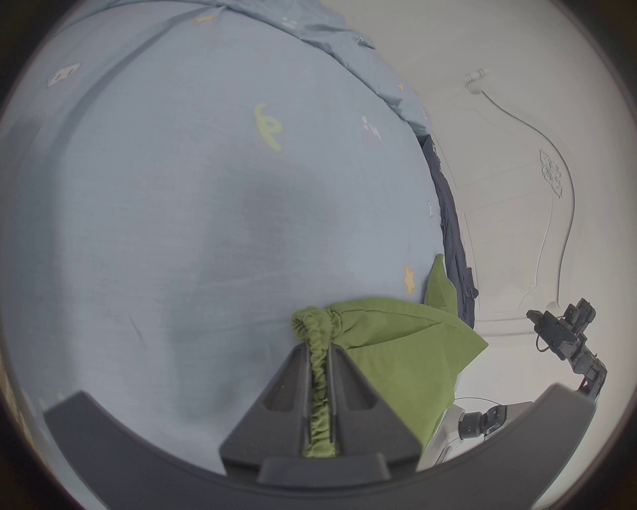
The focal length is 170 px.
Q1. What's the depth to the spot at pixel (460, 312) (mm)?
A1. 423 millimetres, roughly.

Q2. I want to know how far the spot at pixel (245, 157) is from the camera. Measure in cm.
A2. I'd say 9.6 centimetres.

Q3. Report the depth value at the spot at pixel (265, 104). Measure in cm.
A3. Estimated at 11.2 centimetres.

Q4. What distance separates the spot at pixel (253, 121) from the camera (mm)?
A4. Depth: 103 millimetres.

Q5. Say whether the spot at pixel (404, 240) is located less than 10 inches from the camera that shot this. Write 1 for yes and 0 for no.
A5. 1

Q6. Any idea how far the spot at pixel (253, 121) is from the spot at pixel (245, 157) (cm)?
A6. roughly 3.7 centimetres

